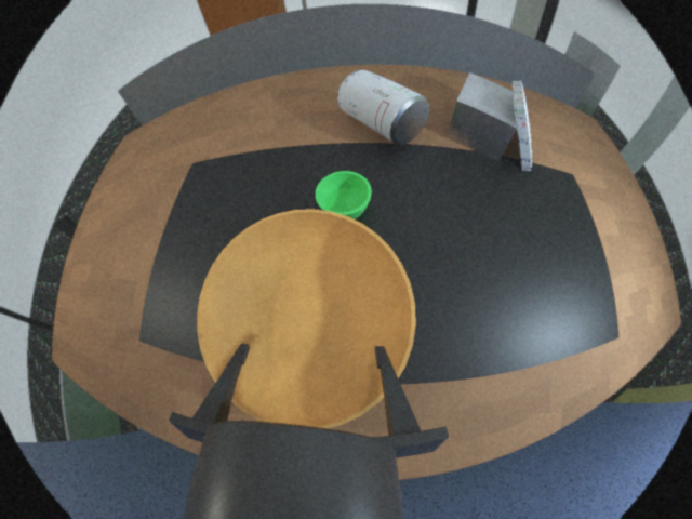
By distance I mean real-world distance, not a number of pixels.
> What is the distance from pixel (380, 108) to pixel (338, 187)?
11.0 centimetres
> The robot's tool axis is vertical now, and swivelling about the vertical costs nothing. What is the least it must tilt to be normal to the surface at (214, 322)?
57°
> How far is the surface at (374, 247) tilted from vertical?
25°
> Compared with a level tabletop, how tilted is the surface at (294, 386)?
33°
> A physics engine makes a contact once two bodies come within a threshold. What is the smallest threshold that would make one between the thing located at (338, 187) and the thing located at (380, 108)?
7.2 centimetres
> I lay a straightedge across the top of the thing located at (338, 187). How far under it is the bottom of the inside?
1.9 centimetres
